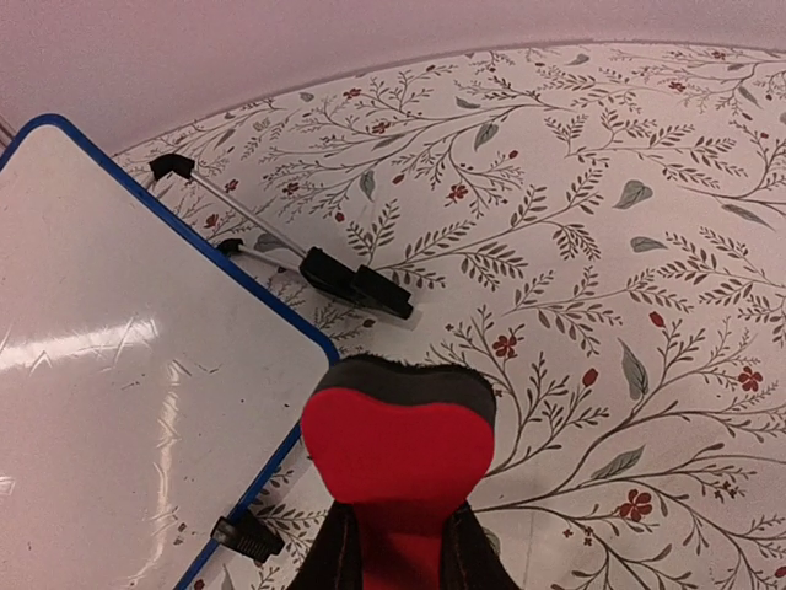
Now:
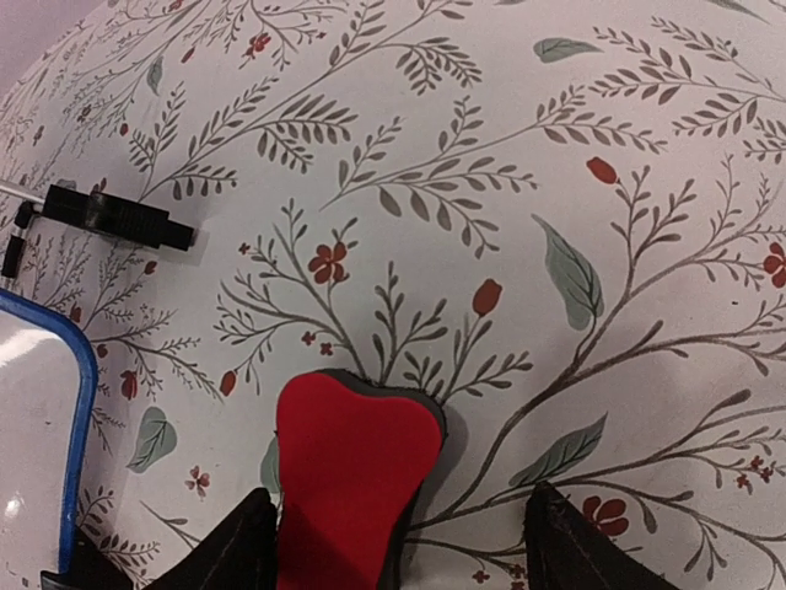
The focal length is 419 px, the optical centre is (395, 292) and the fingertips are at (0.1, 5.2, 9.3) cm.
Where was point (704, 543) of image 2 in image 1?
[694, 529]
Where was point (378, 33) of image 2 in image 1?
[542, 211]
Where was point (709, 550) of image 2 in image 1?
[697, 534]
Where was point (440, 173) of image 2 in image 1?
[572, 308]
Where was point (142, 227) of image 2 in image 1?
[394, 299]
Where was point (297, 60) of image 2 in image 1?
[488, 215]
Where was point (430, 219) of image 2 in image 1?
[565, 332]
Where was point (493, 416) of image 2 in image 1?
[586, 438]
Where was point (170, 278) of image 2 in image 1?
[386, 333]
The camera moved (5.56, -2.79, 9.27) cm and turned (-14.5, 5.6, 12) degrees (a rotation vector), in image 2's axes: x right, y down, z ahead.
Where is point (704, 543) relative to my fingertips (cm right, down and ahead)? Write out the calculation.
Match in image 1: (694, 529)
Lens distortion: noticeable, but triangulation still works here
Corrected for the turn = (694, 529) rotated by (14.5, -5.6, -12) degrees = (641, 343)
Disparity in y = 343 − 543 = -200 px
Pixels from centre = 343 − 292 = 51 px
Depth = (focal length × move down − pixels from centre × move ahead) / disparity = (419 × (-2.79) − 51 × 9.27) / (-200) = (-1169.01 − 472.77) / (-200) = -1641.78 / (-200) = 8.2 cm
Right of the camera ≈ 8.9 cm
Down from the camera ≈ 7.2 cm
Offset = (right, down, depth) − fingertips = (8.9, 7.2, 8.2) − (0.1, 5.2, 9.3) = (8.8, 2.0, -1.1) cm
Is that point where the fingertips would close? no
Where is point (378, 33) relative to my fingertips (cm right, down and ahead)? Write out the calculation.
Match in image 1: (542, 211)
Lens distortion: too large to triangulate
Depth by eye ≈ 13.8 cm
Right of the camera ≈ -0.6 cm
Down from the camera ≈ -9.8 cm
Offset = (right, down, depth) − fingertips = (-0.6, -9.8, 13.8) − (0.1, 5.2, 9.3) = (-0.7, -15.0, 4.5) cm
Is that point where the fingertips would close? no
